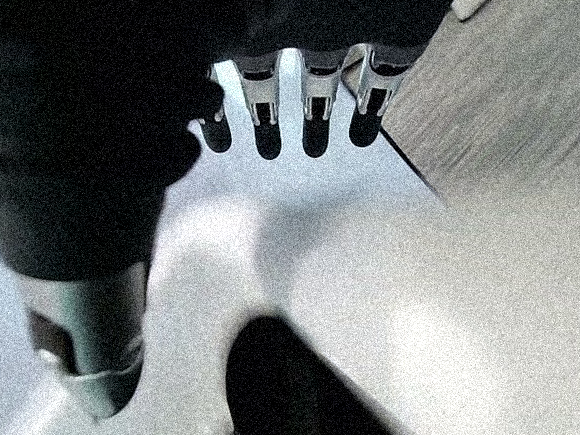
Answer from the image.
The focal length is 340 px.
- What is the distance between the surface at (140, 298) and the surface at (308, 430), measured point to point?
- I'd say 11.9 cm.
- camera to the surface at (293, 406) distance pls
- Somewhere near 17.7 cm.
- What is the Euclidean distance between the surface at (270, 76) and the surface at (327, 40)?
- Estimated: 10.1 cm.
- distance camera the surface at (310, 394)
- 16.8 cm from the camera.
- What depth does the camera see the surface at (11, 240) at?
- Somewhere near 4.6 cm.
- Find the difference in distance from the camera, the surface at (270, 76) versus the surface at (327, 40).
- 9.5 cm.
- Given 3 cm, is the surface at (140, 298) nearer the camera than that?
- nope
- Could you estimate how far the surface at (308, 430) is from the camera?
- About 14.3 cm.
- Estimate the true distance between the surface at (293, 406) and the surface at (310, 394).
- Best guess: 1.7 cm.
